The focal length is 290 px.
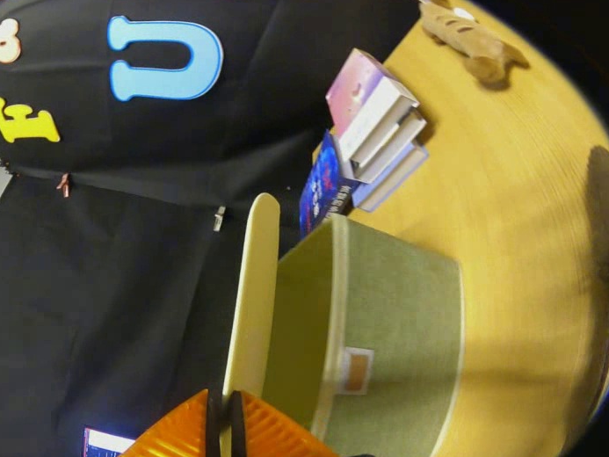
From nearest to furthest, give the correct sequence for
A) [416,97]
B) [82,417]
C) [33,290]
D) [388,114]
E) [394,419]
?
[394,419] < [388,114] < [416,97] < [82,417] < [33,290]

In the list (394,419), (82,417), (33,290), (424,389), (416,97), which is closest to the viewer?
(394,419)

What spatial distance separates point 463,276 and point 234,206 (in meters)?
0.981

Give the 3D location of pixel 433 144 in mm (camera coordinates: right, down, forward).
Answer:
(198, -146, 383)

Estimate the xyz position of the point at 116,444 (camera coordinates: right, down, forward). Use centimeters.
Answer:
(-50.9, 72.2, 47.2)

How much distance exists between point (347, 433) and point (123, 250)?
3.462 feet

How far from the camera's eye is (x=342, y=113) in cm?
46.8

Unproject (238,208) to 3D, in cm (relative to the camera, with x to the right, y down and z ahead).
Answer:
(-26.1, -9.5, 114.3)

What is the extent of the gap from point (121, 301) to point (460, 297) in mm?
989

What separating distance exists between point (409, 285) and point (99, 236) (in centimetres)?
111.9

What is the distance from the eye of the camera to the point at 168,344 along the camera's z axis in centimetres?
80.1

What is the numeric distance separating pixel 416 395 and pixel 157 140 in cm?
104.5

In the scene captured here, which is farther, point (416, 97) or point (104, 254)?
point (104, 254)

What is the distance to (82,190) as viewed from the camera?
1006 mm

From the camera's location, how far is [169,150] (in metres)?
0.933

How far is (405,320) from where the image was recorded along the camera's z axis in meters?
0.215

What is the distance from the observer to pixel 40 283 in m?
0.731

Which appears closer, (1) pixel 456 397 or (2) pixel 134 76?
(1) pixel 456 397

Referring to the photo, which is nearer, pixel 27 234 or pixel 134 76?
pixel 134 76

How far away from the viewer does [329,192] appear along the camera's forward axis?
531mm

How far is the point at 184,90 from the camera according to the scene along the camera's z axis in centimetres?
68.0

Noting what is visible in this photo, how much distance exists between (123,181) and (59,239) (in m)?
0.397

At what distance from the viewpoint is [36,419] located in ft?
1.405
